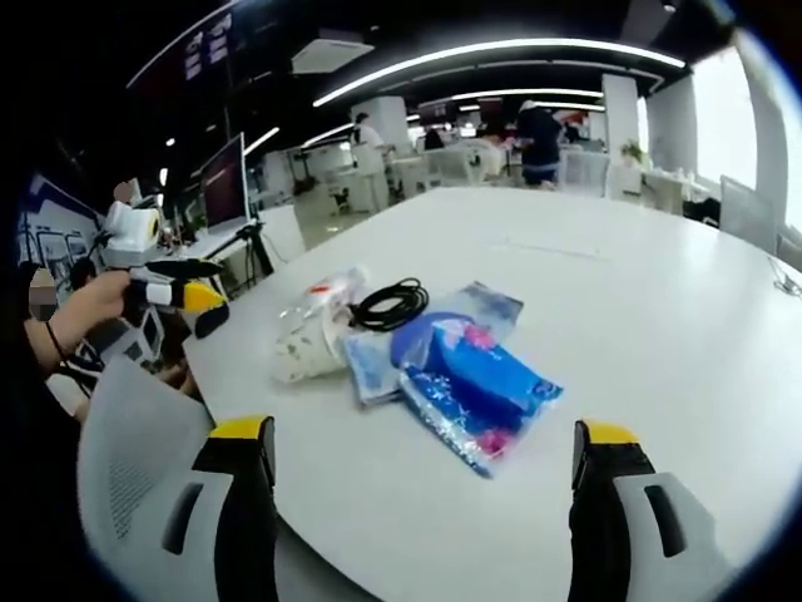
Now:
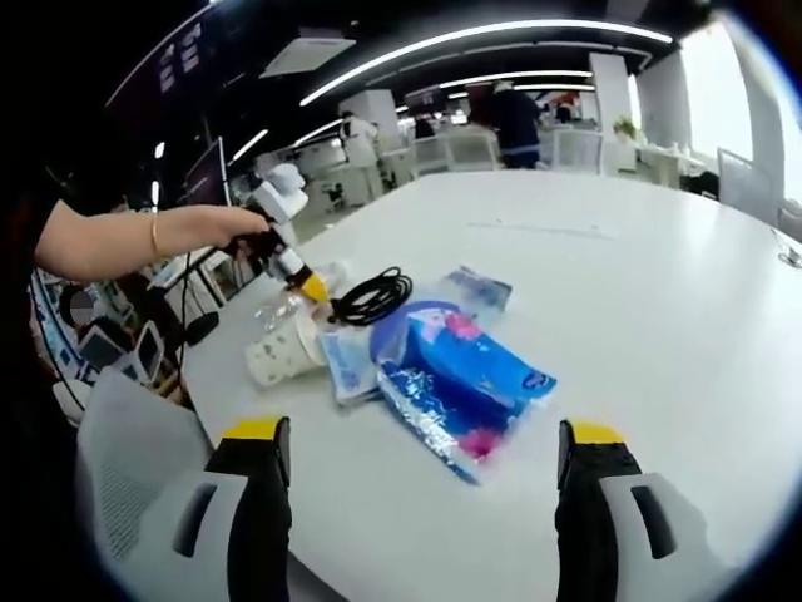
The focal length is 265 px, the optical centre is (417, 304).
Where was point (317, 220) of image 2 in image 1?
[321, 222]
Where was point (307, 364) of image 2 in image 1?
[331, 365]
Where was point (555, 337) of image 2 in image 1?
[561, 351]
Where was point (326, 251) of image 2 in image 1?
[340, 256]
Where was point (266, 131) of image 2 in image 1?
[277, 129]
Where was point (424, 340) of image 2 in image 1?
[446, 348]
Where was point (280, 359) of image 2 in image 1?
[303, 359]
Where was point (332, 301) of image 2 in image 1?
[351, 306]
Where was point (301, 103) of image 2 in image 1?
[314, 104]
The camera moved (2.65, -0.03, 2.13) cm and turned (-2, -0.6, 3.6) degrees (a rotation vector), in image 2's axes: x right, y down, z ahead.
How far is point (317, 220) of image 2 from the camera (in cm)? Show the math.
In image 1: (321, 222)
Lens distortion: too large to triangulate
Estimated depth ~ 389.4 cm
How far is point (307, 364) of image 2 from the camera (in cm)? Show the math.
In image 1: (331, 365)
Lens distortion: too large to triangulate
Estimated depth ~ 25.5 cm
